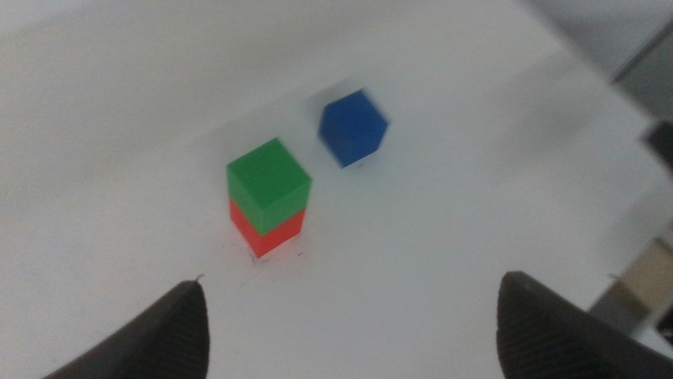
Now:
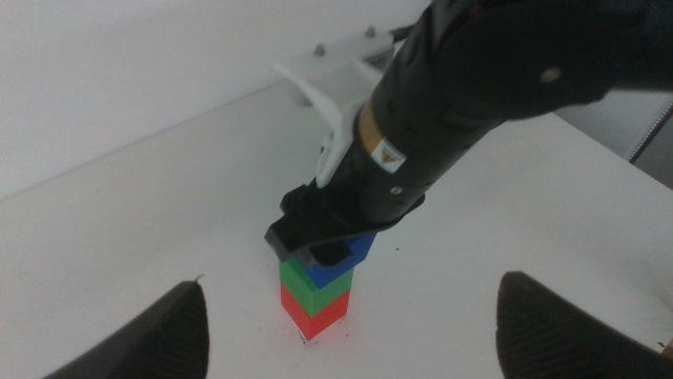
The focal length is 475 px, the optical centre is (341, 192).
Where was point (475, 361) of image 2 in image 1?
[429, 286]
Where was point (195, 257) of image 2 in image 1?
[134, 161]
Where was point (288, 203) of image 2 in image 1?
moved
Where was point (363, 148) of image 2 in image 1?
moved
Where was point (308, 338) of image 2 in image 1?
[258, 255]
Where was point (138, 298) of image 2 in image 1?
[68, 202]
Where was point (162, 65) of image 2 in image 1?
out of view
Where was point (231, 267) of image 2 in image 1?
[176, 175]
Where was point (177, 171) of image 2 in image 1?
[115, 59]
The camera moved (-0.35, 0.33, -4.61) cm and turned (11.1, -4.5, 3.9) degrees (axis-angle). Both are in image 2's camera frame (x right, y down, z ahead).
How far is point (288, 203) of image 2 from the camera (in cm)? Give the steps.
Same point in image 1: it moved, so can't triangulate
Depth ≈ 33.1 cm
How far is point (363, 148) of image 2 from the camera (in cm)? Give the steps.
Same point in image 1: it moved, so can't triangulate
Depth ≈ 24.5 cm
